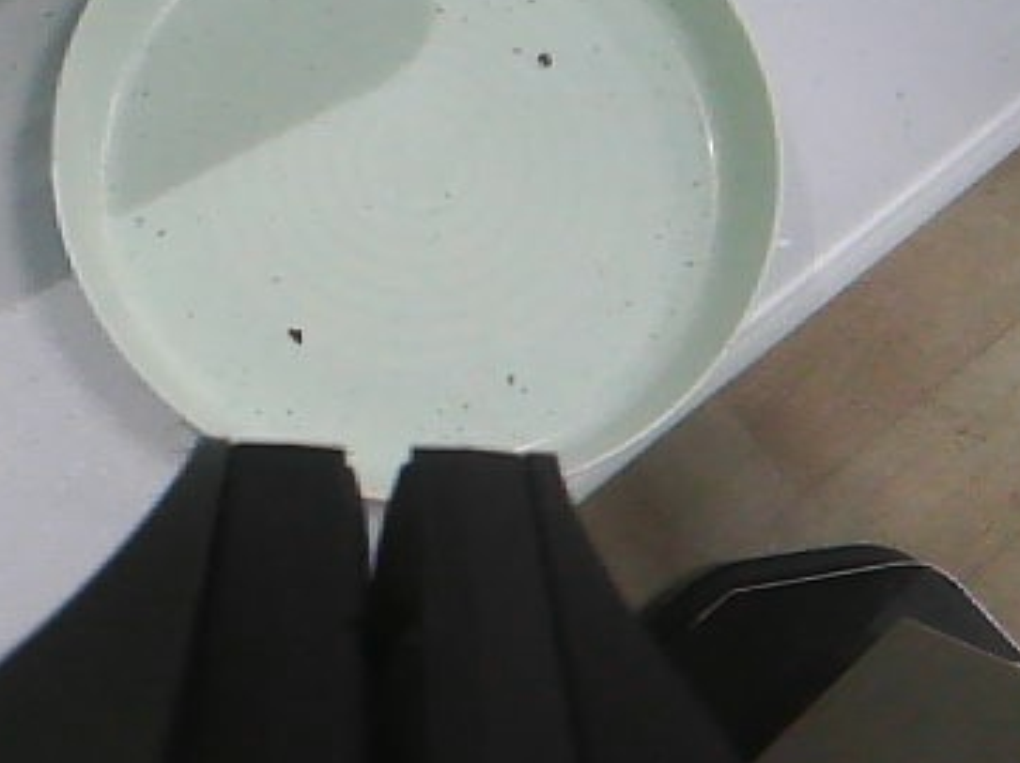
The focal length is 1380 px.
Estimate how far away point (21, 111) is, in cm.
36.6
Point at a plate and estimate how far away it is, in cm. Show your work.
Pixel: (418, 139)
Endpoints: (54, 193), (773, 126)
Apparent size = sqrt((773 - 54)^2 + (193 - 126)^2) = 722 px
Actual size: about 18.4 cm
Depth = focal length * actual size / apparent size = 1380 * 18.4 / 722 = 35.2 cm
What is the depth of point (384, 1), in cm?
37.7
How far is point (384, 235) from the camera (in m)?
0.356
